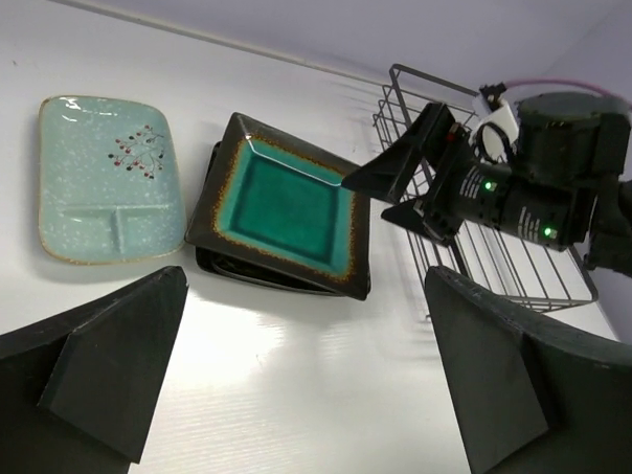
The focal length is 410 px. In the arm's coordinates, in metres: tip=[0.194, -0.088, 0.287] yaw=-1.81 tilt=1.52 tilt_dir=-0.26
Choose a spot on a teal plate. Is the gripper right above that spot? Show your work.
Teal plate: at (111, 206)
Spot straight below the gripper: (180, 418)
Gap right in the picture ~ -0.108 m
Gap up in the picture ~ 0.190 m
Picture right, in the arm's axes = (cos(yaw), sin(yaw)) = (cos(-1.81), sin(-1.81)) = (-0.237, -0.972)
Picture up, in the arm's axes = (-sin(yaw), cos(yaw)) = (0.972, -0.237)
Move = gap right * picture right + gap up * picture up = -0.108 * (-0.237, -0.972) + 0.190 * (0.972, -0.237) = (0.210, 0.060) m
New position = tip + move = (0.194, -0.088) + (0.210, 0.060) = (0.404, -0.028) m
Length of the move = sqrt(0.210**2 + 0.060**2) = 0.218 m
Lined up (within 0.02 m)? 0.218 >= 0.02, so no
